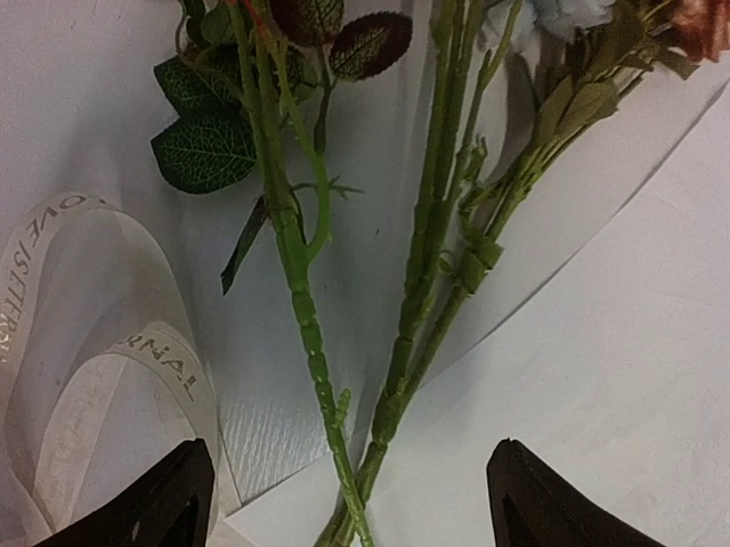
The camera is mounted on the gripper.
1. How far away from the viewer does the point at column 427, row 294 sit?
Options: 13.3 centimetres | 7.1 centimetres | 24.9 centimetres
13.3 centimetres
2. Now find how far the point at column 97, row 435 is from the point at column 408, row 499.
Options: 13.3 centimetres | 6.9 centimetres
13.3 centimetres
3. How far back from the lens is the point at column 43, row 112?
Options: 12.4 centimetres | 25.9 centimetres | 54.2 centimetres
12.4 centimetres
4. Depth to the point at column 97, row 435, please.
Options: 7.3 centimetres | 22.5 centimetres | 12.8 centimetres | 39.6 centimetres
12.8 centimetres
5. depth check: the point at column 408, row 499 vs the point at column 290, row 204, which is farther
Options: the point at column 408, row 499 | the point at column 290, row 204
the point at column 408, row 499
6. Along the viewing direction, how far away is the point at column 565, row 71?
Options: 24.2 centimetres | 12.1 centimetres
12.1 centimetres
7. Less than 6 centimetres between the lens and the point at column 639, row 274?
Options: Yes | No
No
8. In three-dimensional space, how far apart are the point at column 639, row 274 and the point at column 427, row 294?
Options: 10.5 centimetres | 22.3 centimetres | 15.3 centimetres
10.5 centimetres
